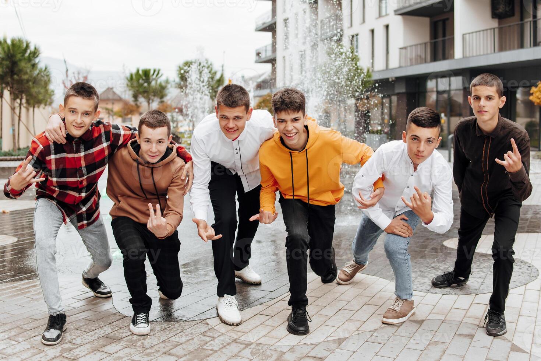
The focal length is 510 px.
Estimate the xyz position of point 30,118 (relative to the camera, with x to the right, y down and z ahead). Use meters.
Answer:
(-14.89, -3.87, 31.47)

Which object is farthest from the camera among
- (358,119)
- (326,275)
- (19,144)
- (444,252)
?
(358,119)

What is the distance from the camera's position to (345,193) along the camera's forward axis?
1121cm

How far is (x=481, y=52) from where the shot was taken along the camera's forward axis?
24.1 metres

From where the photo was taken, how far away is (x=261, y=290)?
4781 millimetres

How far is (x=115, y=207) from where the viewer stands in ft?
13.6

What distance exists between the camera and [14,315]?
412 centimetres

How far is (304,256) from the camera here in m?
3.97

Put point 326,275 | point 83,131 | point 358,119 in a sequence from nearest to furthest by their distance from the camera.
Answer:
point 83,131
point 326,275
point 358,119

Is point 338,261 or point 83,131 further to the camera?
point 338,261

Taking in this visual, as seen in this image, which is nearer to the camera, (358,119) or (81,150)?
(81,150)

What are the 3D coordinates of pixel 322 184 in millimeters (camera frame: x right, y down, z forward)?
(442, 33, 4305)

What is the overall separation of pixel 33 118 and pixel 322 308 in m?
26.9

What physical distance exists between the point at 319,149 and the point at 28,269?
140 inches

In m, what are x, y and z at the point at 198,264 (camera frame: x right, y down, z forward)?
(-0.81, 0.95, 5.75)

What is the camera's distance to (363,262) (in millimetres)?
4859

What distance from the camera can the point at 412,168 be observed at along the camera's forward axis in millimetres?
4059

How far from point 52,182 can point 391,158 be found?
105 inches

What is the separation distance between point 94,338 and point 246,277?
5.50 ft

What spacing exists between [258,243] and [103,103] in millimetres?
76048

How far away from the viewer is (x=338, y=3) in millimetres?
33781

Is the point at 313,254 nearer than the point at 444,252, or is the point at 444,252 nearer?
the point at 313,254

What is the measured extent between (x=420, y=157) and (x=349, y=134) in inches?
847
